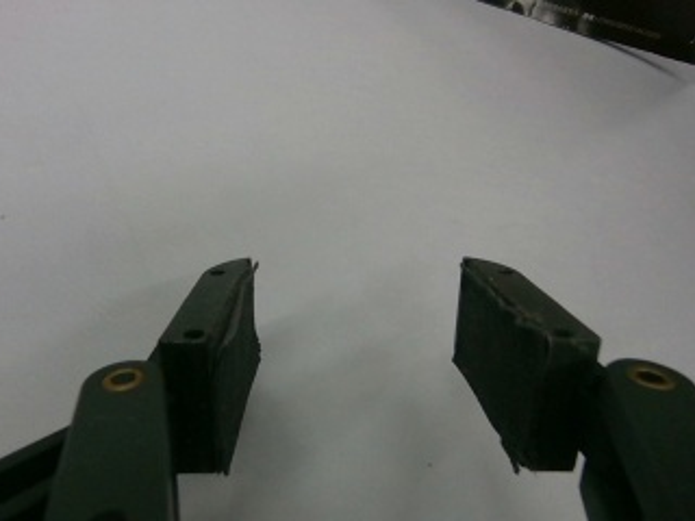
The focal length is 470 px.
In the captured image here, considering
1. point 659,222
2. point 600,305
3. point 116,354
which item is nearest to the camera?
point 116,354

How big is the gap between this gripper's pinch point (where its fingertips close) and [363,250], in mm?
33

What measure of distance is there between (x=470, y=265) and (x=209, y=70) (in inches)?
5.08

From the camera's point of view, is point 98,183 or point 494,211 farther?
point 494,211

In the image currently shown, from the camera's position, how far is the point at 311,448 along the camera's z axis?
107 millimetres

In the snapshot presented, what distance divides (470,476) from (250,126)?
0.126m

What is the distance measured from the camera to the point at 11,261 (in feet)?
0.366

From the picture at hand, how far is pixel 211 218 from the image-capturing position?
5.34 inches

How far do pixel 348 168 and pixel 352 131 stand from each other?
2.0cm

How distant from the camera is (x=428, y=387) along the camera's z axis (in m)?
0.125

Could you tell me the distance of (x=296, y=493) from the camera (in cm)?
10.1

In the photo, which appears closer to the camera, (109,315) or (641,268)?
(109,315)

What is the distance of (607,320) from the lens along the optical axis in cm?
15.6

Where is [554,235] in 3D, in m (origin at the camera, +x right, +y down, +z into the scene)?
(0.074, -0.009, 0.173)

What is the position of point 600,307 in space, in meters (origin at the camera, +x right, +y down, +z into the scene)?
(0.083, 0.015, 0.159)

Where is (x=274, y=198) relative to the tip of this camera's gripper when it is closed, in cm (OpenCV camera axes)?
(-2.6, -2.7, 3.3)

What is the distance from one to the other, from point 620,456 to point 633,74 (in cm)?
27.0

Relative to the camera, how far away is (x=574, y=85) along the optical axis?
24.1cm

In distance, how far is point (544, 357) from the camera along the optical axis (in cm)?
7.0

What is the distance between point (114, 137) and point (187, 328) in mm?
101

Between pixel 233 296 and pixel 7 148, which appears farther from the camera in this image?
pixel 7 148

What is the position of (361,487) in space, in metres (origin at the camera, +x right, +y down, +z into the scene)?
(0.003, 0.051, 0.106)

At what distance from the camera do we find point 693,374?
0.154 metres

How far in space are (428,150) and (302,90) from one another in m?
0.054

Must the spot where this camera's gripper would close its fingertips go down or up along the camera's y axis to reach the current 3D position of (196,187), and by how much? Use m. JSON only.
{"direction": "up", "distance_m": 0.030}

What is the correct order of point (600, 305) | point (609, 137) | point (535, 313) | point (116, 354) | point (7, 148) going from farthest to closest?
point (609, 137) > point (600, 305) > point (7, 148) > point (116, 354) > point (535, 313)

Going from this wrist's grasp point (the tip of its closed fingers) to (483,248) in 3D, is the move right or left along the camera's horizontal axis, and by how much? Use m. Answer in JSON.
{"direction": "right", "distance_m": 0.042}
